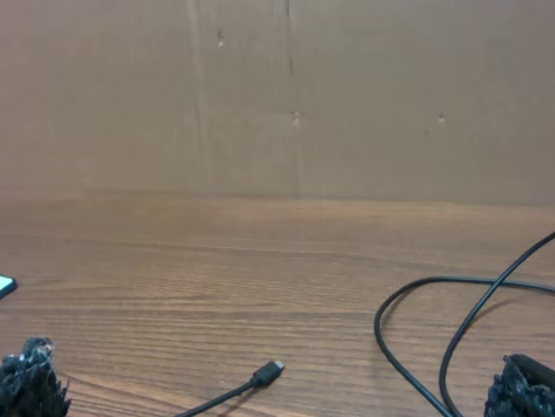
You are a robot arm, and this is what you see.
depth gap pixel x=204, y=7 vs pixel x=93, y=405 (centimetres) = 26.1
range offset pixel x=421, y=168 behind pixel x=274, y=287 (centimetres) = 13.9
pixel x=506, y=314 depth value (centimetres) = 38.2
